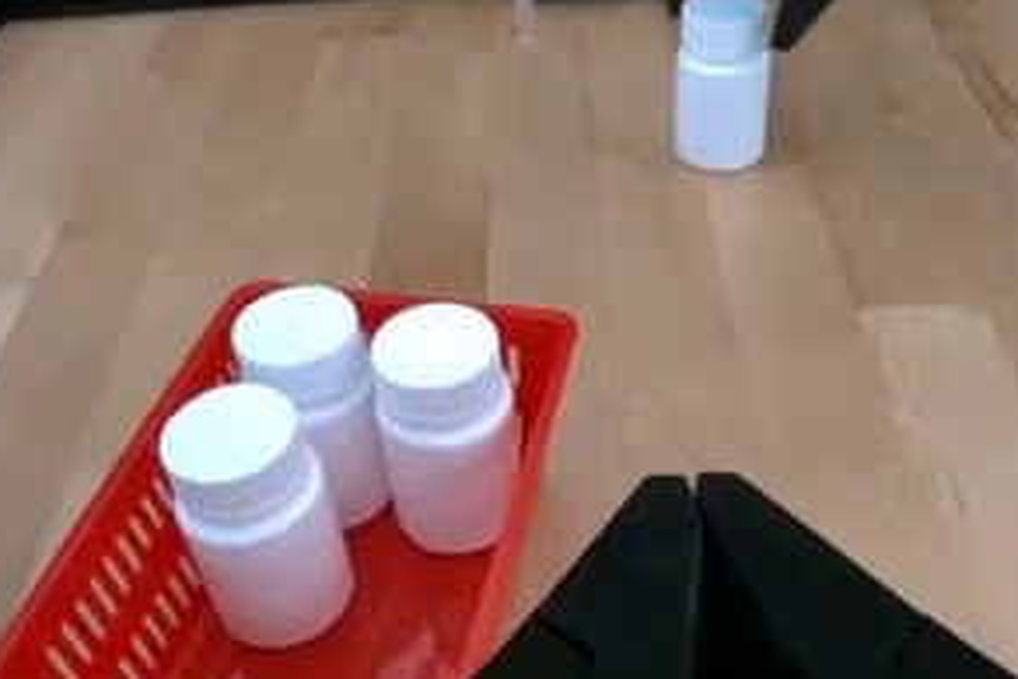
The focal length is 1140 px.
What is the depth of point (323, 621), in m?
0.33
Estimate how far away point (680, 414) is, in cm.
39.6
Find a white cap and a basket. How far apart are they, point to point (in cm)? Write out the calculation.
White cap: at (442, 383), depth ~ 31.2 cm
Basket: at (113, 656), depth ~ 29.9 cm
Difference in the image plane ~ 11.2 cm
Depth difference = 31.2 - 29.9 = 1.3 cm
Distance = sqrt(difference in the image plane**2 + depth difference**2) = sqrt(11.2**2 + 1.3**2) = 11.3 cm
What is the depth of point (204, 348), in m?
0.35
